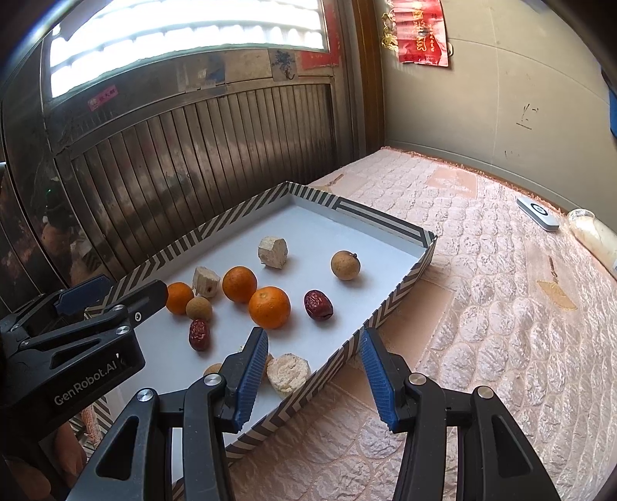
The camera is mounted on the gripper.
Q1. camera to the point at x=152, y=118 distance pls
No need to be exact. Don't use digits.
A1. Twenty-four centimetres.

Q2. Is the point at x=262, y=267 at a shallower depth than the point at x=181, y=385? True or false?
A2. False.

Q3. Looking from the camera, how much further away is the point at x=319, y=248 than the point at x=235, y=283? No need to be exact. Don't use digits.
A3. Seven centimetres.

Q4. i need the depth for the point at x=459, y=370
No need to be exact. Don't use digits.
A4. Fourteen centimetres.

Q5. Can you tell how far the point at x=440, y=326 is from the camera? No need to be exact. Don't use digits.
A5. Seventeen centimetres.

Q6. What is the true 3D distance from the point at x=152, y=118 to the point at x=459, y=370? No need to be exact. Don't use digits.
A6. Forty-seven centimetres.

